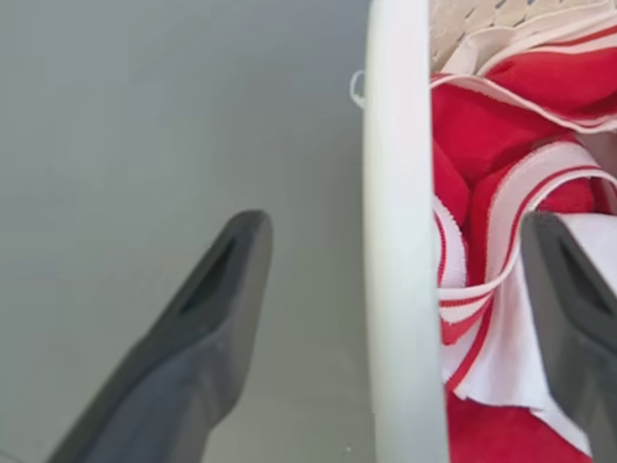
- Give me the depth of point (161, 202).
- I'd say 26.1 cm.
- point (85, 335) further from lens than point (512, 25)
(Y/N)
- Y
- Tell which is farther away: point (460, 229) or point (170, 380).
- Looks like point (460, 229).
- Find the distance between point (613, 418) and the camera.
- Somewhere near 6.9 cm.
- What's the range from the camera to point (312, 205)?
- I'd estimate 26.0 cm.
